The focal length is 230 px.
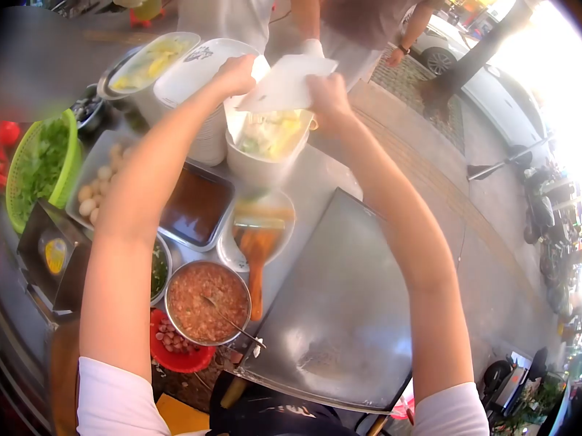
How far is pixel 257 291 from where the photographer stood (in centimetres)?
47.8

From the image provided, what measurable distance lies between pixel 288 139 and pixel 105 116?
657 millimetres

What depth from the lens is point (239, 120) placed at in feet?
1.299

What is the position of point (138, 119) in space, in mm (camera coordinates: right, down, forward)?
(-499, -328, 556)

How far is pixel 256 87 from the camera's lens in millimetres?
327

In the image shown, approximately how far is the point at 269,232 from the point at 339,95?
13.85 inches

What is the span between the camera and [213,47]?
37.1 cm

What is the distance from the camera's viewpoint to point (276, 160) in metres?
0.415

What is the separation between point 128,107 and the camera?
511mm

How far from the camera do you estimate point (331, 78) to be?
0.271 m

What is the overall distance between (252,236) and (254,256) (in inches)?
1.88

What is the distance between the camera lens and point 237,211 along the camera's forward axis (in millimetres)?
517

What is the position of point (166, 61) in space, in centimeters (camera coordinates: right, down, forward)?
(-27.0, -34.7, 34.4)

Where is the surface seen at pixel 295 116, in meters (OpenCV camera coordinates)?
(0.010, -0.213, 0.438)

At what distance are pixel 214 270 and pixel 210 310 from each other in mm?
87

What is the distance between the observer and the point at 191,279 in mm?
409
